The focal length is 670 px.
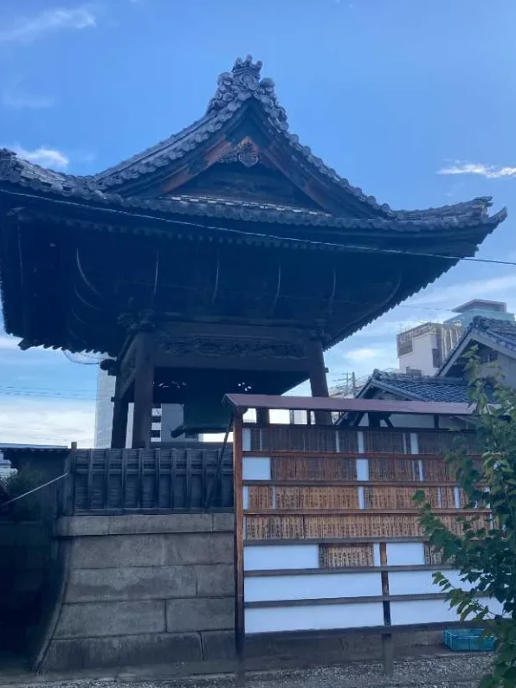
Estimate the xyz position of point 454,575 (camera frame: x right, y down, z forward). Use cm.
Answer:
(277, 328, 950)

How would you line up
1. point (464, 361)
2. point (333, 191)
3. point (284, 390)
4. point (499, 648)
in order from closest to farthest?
point (499, 648) < point (333, 191) < point (284, 390) < point (464, 361)

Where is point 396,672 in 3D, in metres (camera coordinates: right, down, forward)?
(1.90, 4.52, 9.21)

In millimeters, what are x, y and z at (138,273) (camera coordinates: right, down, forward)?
(-2056, -1226, 11454)

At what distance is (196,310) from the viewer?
12156 mm

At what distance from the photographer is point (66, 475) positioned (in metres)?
10.5

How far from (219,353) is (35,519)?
8.12 metres

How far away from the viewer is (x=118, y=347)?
49.1 feet

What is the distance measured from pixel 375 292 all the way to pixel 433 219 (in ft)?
5.70

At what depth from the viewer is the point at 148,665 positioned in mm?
9261

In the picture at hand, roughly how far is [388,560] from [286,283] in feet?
17.0

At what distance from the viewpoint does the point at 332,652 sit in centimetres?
992

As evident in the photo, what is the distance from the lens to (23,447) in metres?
21.9

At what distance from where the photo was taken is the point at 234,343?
40.7 ft

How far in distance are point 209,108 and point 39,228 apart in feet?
15.0

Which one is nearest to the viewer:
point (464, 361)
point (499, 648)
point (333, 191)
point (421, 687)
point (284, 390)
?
point (499, 648)

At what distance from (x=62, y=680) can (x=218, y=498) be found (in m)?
3.41

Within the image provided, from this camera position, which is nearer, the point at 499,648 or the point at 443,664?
the point at 499,648

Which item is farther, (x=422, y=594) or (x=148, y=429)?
(x=148, y=429)

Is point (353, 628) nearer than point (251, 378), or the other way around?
point (353, 628)

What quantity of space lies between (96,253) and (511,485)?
26.7ft

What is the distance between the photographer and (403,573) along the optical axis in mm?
9407

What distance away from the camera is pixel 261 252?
1159cm
